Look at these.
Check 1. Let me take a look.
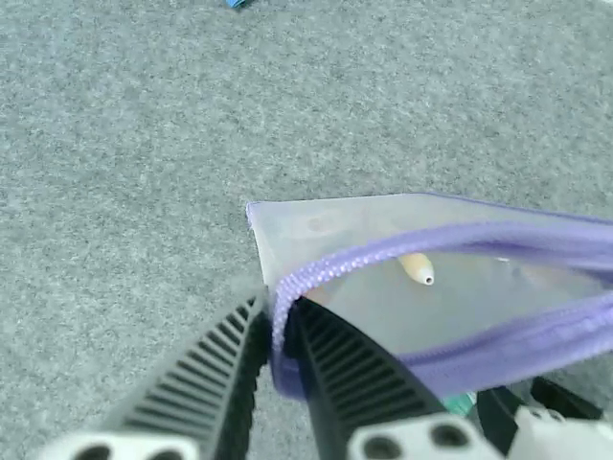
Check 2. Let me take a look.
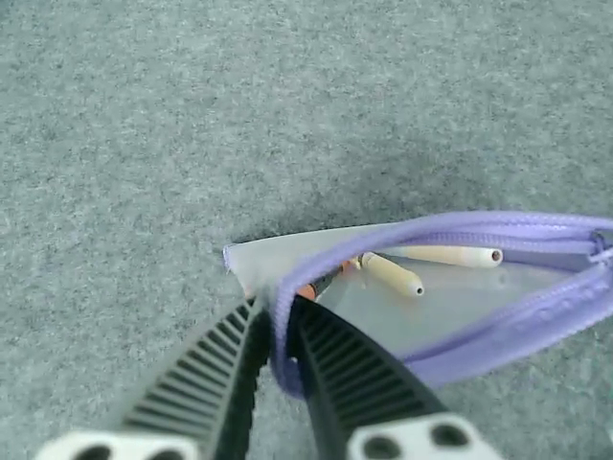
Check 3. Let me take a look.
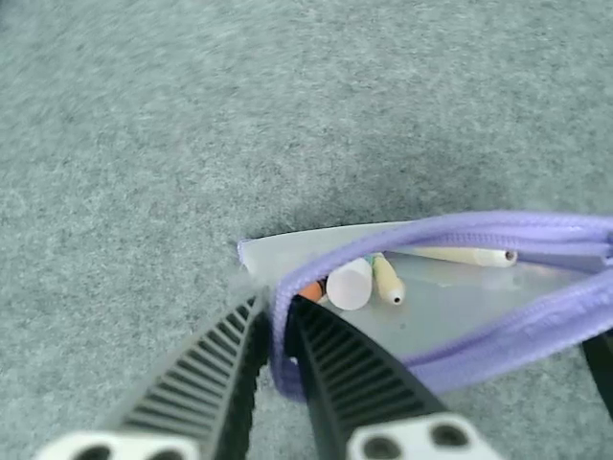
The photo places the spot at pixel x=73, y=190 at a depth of 33 cm.
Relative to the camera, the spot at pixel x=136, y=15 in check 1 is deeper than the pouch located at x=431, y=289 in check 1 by 7 cm.
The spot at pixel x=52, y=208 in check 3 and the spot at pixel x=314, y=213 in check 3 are 19 cm apart.
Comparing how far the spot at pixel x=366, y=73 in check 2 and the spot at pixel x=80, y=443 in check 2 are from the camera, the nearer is the spot at pixel x=80, y=443 in check 2.
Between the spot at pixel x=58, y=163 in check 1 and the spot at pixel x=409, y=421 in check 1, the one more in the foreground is the spot at pixel x=409, y=421 in check 1.
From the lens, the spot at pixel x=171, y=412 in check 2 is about 8 cm away.
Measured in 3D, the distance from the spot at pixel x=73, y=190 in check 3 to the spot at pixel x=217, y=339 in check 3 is 27 cm.
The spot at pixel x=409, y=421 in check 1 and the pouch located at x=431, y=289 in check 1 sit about 21 cm from each other.
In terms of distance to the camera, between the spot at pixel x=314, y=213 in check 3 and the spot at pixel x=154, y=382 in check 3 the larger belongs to the spot at pixel x=314, y=213 in check 3.
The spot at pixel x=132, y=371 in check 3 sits 30 cm from the camera.
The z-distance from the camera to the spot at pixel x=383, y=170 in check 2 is 35 cm.
